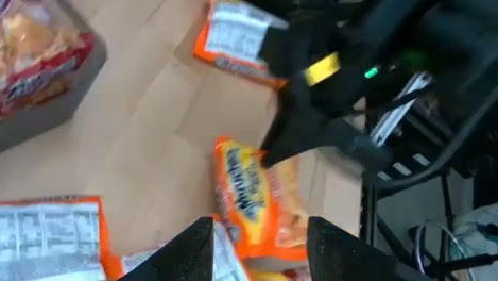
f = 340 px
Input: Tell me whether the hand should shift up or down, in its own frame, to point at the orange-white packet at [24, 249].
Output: down
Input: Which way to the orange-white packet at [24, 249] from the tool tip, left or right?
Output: left
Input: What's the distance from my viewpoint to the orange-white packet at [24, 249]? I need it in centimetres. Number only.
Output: 22.4
